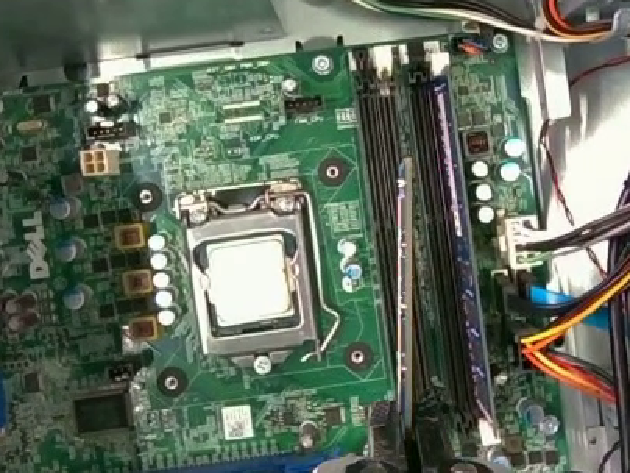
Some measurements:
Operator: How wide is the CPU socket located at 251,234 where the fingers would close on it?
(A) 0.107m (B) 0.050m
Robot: B
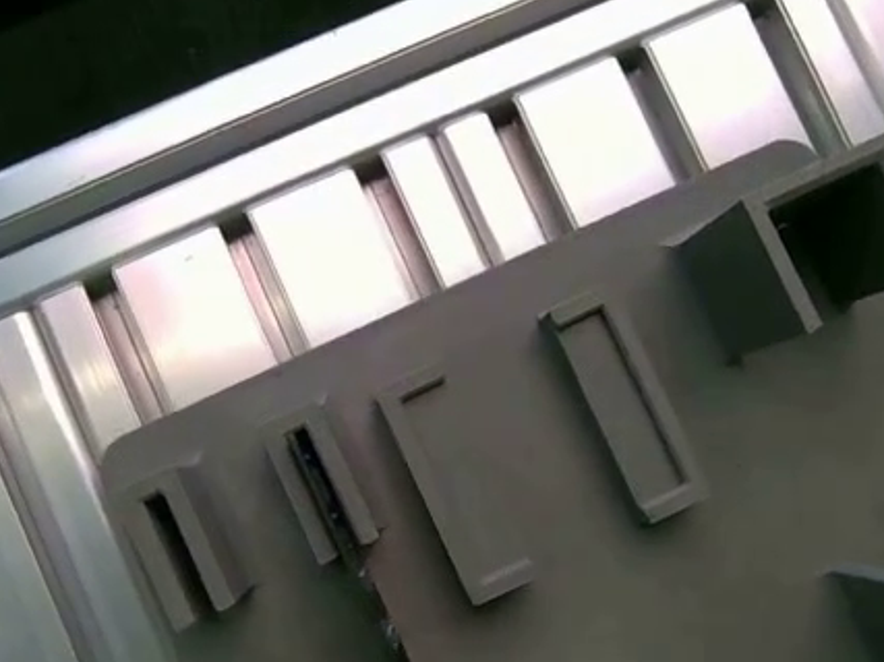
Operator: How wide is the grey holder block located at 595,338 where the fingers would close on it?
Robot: 0.018m
